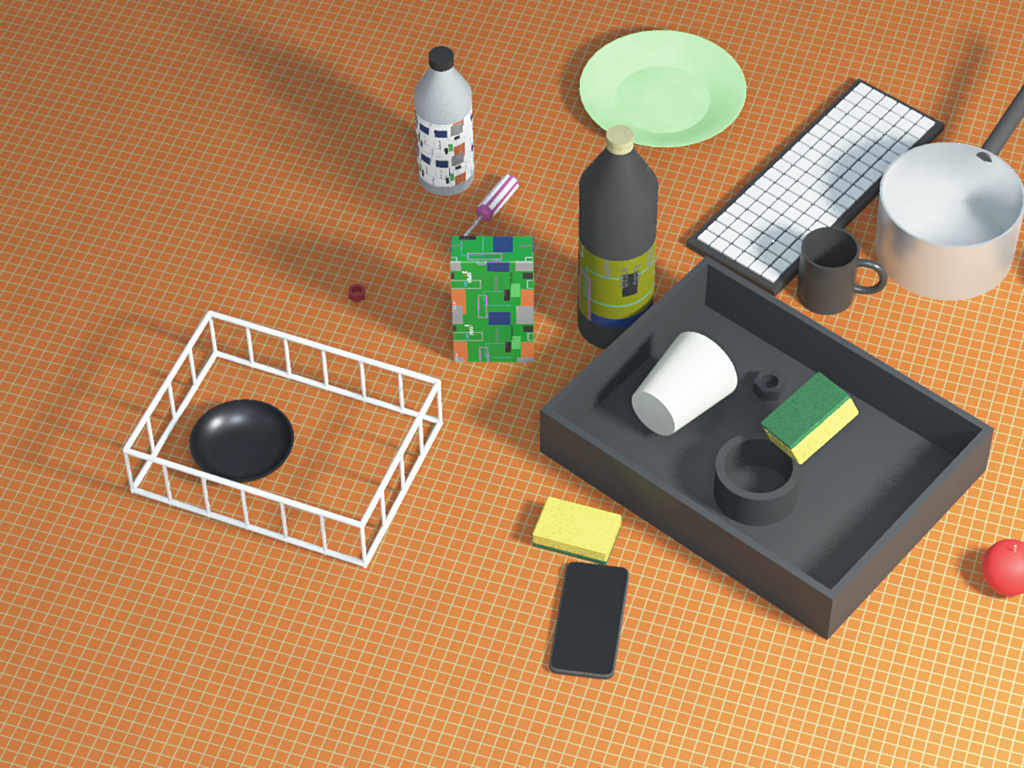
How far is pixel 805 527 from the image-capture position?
3.056 meters

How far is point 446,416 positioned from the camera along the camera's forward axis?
316.6 cm

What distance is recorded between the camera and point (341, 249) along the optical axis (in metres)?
3.332

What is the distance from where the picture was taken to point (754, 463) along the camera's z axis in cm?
311.0

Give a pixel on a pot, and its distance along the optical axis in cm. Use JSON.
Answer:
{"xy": [951, 215], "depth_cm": 335.2}

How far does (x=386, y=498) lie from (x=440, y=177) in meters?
0.468

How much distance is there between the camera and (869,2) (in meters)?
3.599

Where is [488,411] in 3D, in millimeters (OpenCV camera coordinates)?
(-27, 31, 3170)

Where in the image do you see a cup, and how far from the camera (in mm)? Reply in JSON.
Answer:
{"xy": [684, 384], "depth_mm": 3090}

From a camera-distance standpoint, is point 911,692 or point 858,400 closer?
point 911,692

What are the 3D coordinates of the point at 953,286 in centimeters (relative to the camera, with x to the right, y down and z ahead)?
(51.7, -11.4, 325.0)

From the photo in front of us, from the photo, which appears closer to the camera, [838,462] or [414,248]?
[838,462]

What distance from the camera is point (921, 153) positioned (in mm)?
3306

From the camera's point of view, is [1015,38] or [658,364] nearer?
[658,364]

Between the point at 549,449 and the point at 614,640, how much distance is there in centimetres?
26.3

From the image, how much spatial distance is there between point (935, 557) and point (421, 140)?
2.642 ft

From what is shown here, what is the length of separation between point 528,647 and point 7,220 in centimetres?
89.0

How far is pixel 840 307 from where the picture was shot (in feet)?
10.669

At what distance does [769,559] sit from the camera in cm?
294.2
